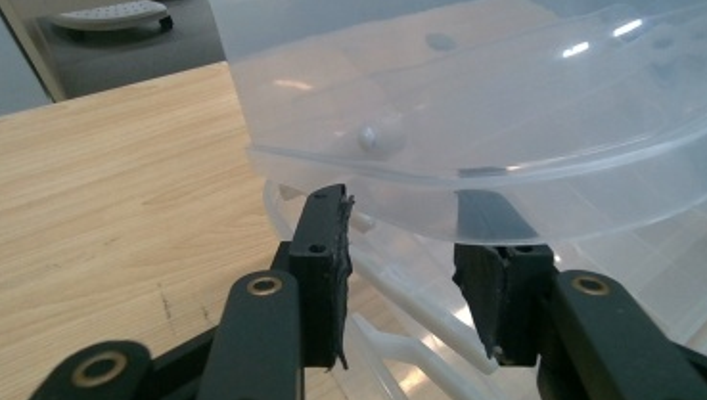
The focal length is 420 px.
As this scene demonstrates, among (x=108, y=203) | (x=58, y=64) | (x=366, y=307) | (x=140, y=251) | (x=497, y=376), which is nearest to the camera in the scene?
(x=497, y=376)

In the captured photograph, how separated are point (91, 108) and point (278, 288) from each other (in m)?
0.437

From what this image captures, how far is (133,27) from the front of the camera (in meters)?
1.763

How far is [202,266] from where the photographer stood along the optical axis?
294mm

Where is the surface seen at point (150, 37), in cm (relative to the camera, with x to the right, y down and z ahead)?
(-83.8, -67.2, 171.3)

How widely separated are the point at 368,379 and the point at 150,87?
14.76 inches

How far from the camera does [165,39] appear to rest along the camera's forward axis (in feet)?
5.616

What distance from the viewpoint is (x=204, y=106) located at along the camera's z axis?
0.425 metres

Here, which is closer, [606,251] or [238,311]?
[238,311]

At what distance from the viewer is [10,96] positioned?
1195 mm

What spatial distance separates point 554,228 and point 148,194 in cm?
33.0

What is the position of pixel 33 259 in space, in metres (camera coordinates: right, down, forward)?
(-0.223, 0.041, 0.292)

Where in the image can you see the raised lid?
[491,110]

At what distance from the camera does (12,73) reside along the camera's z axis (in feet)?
3.809

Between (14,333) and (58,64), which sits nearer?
(14,333)

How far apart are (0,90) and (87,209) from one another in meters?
1.195

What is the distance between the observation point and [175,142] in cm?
38.4

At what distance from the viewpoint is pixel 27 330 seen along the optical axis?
25.8cm
